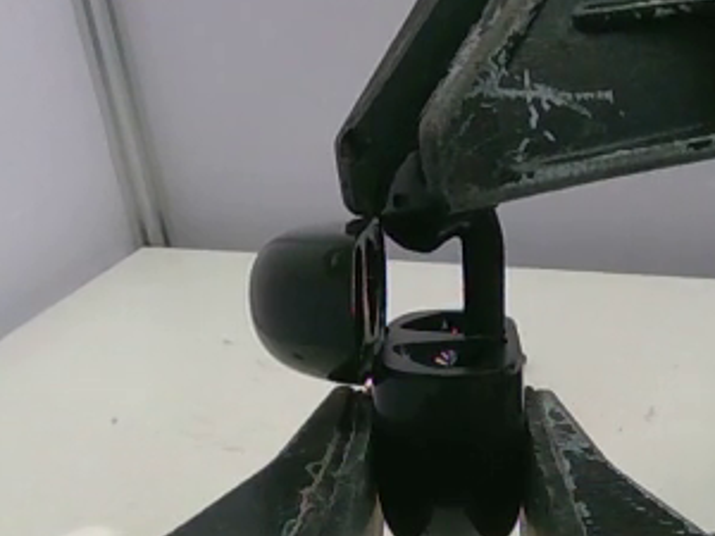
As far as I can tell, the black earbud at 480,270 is 134 mm from the camera.
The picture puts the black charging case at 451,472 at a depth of 121 mm.
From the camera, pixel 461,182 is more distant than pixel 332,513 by 34 mm.
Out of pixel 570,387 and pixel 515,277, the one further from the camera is pixel 515,277.
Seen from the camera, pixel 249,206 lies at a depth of 936 mm.
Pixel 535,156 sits 134 mm from the camera.
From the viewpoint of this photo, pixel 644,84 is 143 mm away.
